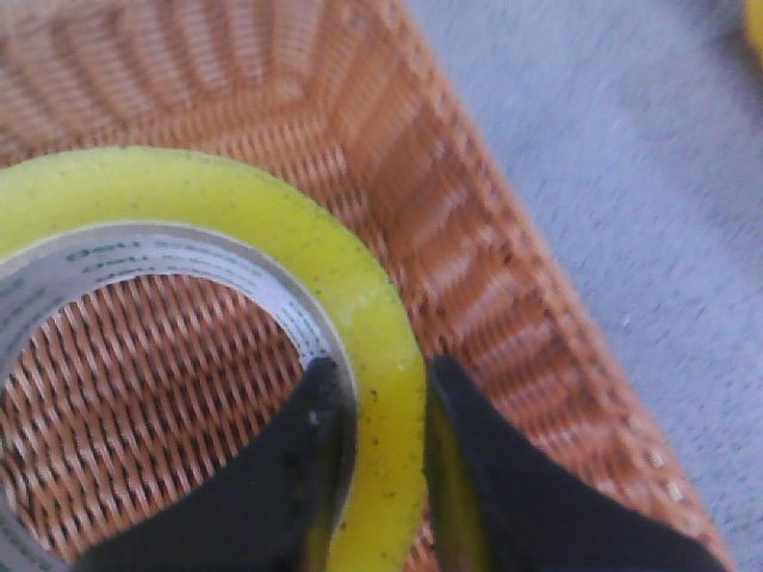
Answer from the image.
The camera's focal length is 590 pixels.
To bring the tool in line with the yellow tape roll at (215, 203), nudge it left.
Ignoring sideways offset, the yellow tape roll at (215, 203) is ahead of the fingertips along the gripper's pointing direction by 0.4 inches.
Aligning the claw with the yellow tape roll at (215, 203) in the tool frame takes 1.2 inches left and 1.7 inches up.
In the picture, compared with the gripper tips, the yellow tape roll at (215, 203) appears higher.
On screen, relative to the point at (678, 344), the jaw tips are lower.
